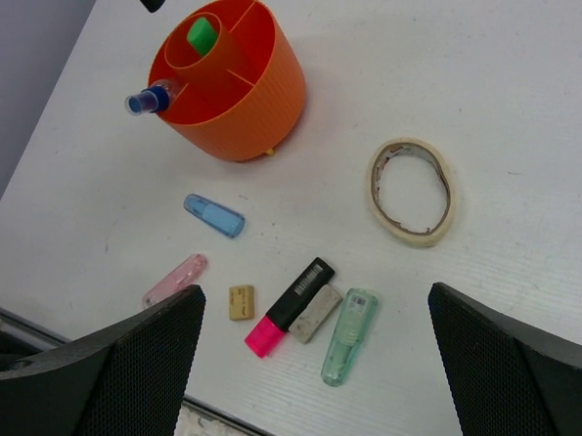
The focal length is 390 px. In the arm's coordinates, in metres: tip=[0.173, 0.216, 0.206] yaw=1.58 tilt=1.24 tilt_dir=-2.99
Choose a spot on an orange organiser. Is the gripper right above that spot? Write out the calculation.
Orange organiser: pixel (239, 107)
Where the gripper would land: (406, 334)
Error right in the image ≈ -0.116 m
Error up in the image ≈ 0.191 m
Image right, in the arm's axes = (cos(yaw), sin(yaw)) = (cos(1.58), sin(1.58)) = (-0.009, 1.000)
Image up, in the arm's axes = (-sin(yaw), cos(yaw)) = (-1.000, -0.009)
Move = error right · image right + error up · image up = -0.116 · (-0.009, 1.000) + 0.191 · (-1.000, -0.009) = (-0.190, -0.118) m
Target = tip + move = (0.173, 0.216) + (-0.190, -0.118) = (-0.017, 0.098) m
Distance to move = √((-0.190)² + (-0.118)²) = 0.224 m
Lined up (within 0.02 m)? 0.224 ≥ 0.02, so no
